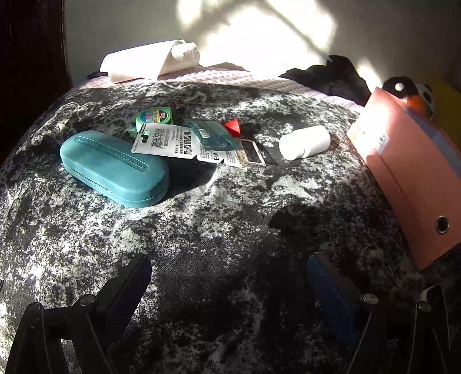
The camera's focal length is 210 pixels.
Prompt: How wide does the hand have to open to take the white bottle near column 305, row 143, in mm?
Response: Approx. 43 mm

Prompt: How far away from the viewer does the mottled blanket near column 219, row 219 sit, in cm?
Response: Approx. 21.0 cm

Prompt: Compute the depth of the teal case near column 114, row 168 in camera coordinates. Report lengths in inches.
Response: Approx. 7.4 in

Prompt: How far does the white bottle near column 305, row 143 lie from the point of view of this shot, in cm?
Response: Approx. 28.1 cm

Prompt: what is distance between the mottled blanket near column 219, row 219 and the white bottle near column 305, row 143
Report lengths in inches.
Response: Approx. 6.7 in

